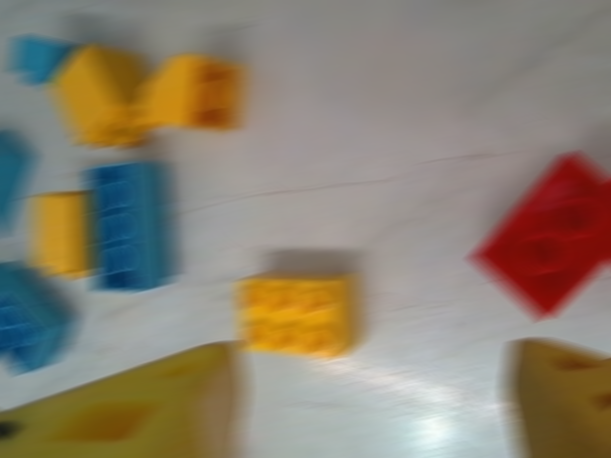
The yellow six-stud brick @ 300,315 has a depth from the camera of 8.3 inches.
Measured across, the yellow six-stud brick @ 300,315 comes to 1.3 inches.
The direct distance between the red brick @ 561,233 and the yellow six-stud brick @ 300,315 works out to 4.3 inches.
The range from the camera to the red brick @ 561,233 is 6.4 inches.
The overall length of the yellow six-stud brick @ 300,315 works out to 2.0 inches.
